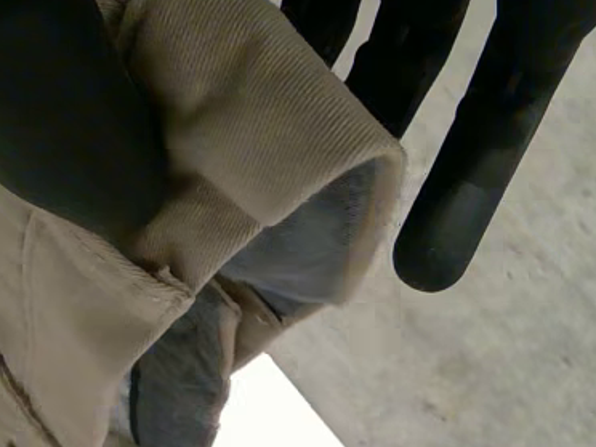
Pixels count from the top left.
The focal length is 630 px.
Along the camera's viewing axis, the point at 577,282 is 0.64 m out.
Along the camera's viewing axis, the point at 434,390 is 0.69 m out.
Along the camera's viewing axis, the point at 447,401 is 0.69 m out.
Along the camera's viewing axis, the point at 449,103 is 0.67 m out.
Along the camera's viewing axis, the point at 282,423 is 0.65 m out.
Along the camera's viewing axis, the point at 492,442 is 0.67 m out.
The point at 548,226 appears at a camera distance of 0.65 m.
